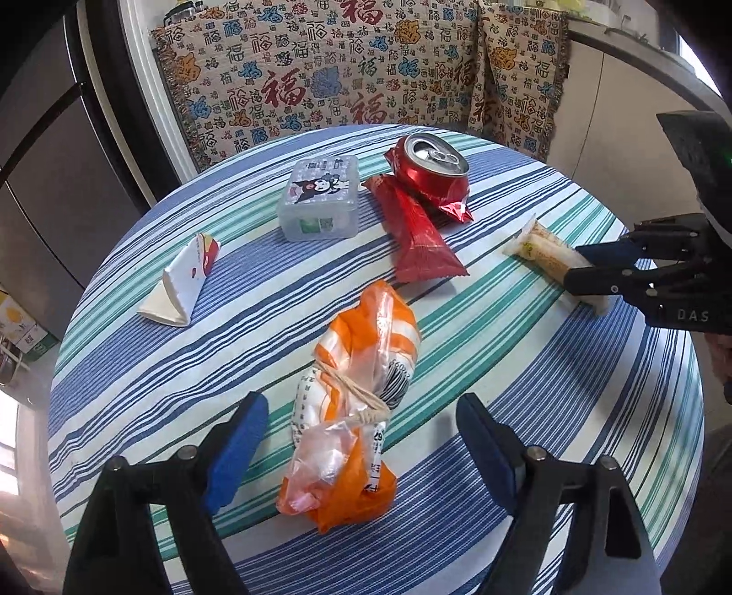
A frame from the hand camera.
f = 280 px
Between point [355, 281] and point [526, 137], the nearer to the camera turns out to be point [355, 281].
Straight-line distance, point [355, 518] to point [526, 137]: 100 cm.
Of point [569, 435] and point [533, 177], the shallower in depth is point [569, 435].
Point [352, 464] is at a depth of 9 cm.
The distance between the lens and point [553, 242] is 16 cm.
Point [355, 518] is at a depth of 9 cm.
